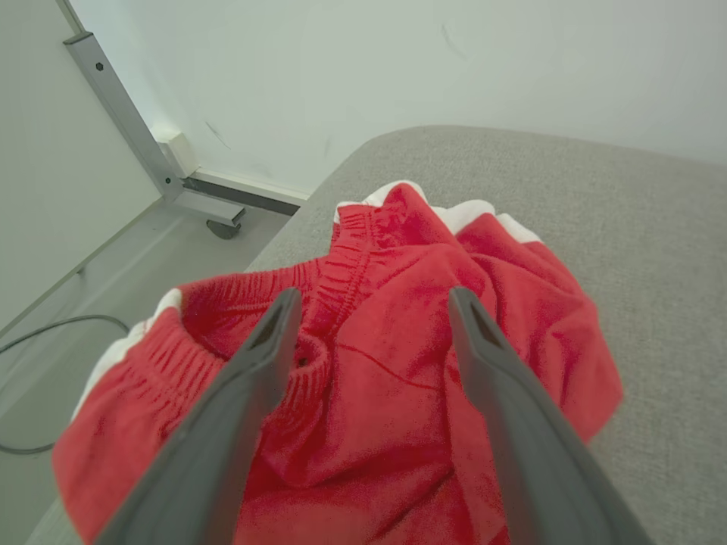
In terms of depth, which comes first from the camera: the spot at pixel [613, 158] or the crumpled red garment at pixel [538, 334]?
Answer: the crumpled red garment at pixel [538, 334]
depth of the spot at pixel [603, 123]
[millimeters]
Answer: approximately 394 mm
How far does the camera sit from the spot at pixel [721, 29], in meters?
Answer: approximately 0.305 m
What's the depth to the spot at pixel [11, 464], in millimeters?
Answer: approximately 475 mm
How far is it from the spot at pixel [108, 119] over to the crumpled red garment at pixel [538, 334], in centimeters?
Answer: approximately 77.2 cm
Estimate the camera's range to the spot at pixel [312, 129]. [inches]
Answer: approximately 22.6 in
